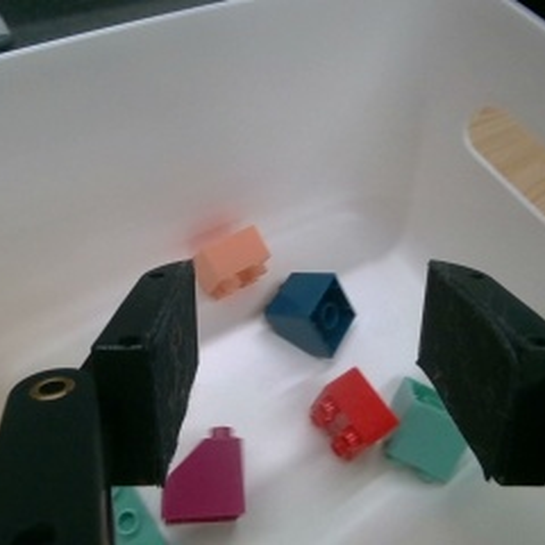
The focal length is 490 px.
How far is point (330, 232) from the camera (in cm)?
29.9
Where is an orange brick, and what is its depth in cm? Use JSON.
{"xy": [232, 260], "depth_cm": 24.7}
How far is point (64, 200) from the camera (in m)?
0.19
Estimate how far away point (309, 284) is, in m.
0.25
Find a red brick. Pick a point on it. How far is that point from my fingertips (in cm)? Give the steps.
Where the fingertips would meet: at (306, 306), depth ≈ 11.4 cm
Red brick: at (350, 409), depth ≈ 22.6 cm
Ahead = object depth - fingertip depth = 22.6 - 11.4 = 11.2 cm
Right of the fingertips ≈ 3.0 cm
Down from the fingertips ≈ 5.5 cm
Total distance = sqrt(ahead^2 + right^2 + down^2) = sqrt(11.2^2 + 3.0^2 + 5.5^2) = 12.8 cm
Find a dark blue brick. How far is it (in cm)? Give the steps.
Position in the image: (309, 309)
Opposite edges: (291, 344), (332, 275)
Apparent size = sqrt((332 - 291)^2 + (344 - 275)^2) = 80 px
Real size ≈ 4.2 cm
Depth = focal length * real size / apparent size = 490 * 4.2 / 80 = 25.7 cm
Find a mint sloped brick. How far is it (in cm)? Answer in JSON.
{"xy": [428, 434], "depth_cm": 22.6}
